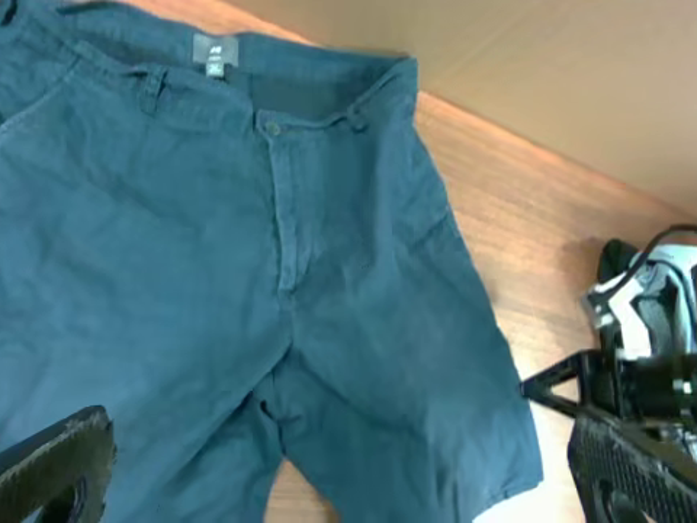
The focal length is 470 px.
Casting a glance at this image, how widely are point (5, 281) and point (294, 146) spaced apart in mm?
263

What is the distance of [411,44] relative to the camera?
48.5 centimetres

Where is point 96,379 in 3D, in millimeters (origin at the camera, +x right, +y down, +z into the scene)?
(-185, 87, 341)

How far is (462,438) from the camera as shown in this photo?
0.464 m

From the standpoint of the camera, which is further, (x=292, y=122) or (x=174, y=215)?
(x=292, y=122)

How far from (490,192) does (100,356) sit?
0.440 meters

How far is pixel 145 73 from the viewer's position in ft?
1.329

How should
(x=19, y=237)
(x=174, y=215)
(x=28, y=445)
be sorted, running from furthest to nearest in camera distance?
1. (x=174, y=215)
2. (x=19, y=237)
3. (x=28, y=445)

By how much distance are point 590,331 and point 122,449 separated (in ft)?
1.725

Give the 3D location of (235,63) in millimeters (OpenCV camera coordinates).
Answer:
(-108, -191, 452)

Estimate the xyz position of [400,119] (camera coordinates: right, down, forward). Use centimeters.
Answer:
(5.5, -15.0, 50.1)

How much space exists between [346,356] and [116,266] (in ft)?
0.682

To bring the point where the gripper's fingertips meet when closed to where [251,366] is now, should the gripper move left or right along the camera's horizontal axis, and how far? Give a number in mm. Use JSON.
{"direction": "left", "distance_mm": 79}

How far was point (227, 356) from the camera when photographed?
386 mm

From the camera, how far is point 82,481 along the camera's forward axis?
83 millimetres

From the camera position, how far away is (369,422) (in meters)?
0.424

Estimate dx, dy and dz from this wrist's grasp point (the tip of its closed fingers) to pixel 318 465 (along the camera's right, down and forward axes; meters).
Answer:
(-0.024, 0.138, 0.300)

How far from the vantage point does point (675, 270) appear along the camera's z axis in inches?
20.75

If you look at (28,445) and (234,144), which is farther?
(234,144)

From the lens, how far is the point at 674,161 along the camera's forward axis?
61.7cm

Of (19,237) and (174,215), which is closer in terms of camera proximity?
(19,237)

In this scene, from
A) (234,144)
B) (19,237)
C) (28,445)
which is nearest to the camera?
(28,445)

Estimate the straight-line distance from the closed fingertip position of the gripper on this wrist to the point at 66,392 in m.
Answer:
0.315

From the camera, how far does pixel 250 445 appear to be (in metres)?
0.377

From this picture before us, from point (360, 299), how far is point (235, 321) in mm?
121

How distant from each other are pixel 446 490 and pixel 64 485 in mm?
431

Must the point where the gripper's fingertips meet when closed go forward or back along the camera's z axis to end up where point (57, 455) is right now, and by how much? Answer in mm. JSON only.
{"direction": "back", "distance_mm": 19}
